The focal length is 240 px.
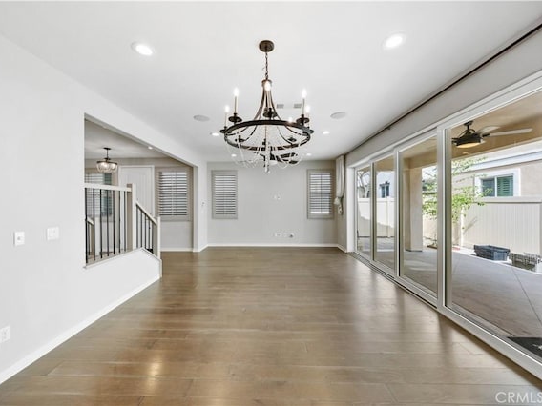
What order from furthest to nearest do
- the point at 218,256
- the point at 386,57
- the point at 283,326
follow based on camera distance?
1. the point at 218,256
2. the point at 283,326
3. the point at 386,57

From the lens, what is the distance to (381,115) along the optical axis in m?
3.84

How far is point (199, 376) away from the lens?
1889 mm

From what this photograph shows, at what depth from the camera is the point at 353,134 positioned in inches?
193

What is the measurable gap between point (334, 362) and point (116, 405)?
168 centimetres

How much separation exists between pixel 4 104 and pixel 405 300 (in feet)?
15.9

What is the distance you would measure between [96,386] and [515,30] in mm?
4273

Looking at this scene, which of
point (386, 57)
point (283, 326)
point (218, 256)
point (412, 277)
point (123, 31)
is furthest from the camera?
point (218, 256)

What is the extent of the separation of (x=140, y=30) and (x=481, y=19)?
2.59 m

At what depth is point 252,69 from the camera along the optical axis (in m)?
2.39

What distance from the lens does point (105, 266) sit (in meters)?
2.97

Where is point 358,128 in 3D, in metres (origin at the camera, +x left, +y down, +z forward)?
(-1.58, -1.38, 4.46)

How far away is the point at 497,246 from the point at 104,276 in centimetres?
454

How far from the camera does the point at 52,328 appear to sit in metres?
2.22

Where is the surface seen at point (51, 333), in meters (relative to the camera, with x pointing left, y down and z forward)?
(2.11, 1.25, 2.20)

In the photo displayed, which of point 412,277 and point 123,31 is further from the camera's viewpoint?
point 412,277

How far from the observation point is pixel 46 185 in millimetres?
2161

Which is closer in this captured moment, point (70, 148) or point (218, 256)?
point (70, 148)

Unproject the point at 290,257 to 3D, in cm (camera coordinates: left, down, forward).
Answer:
(-48, 139, 612)

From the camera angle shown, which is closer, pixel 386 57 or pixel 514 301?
pixel 386 57

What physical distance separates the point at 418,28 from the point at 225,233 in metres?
6.79

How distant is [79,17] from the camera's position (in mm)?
1693

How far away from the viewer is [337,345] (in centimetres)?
236
